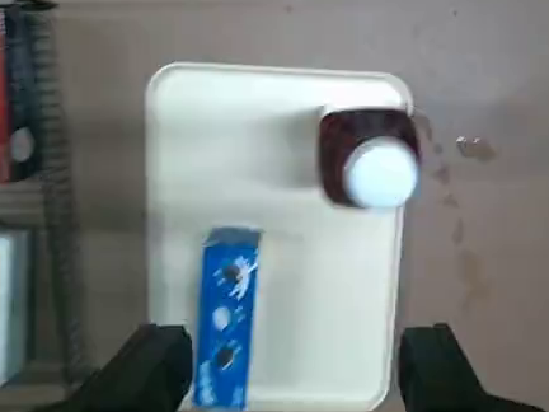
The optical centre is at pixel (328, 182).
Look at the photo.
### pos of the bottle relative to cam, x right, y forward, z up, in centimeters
2.2, 27.0, 2.0

